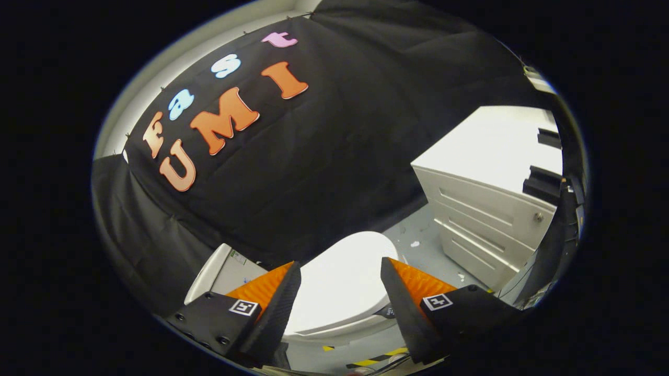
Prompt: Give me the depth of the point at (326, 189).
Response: 111.5 centimeters

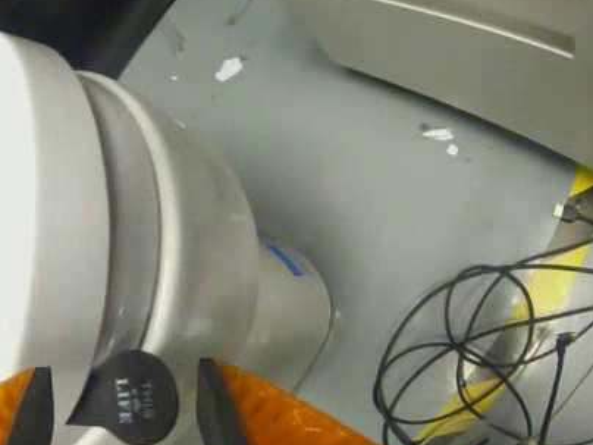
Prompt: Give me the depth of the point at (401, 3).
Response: 36.5 centimeters

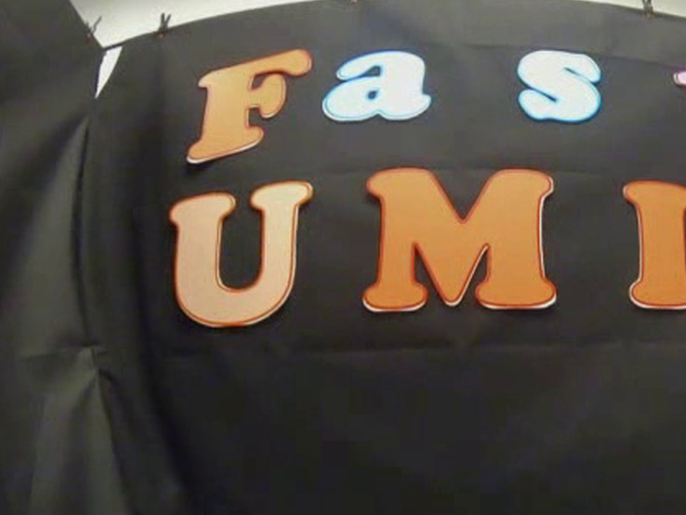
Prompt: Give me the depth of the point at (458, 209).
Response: 117.9 centimeters

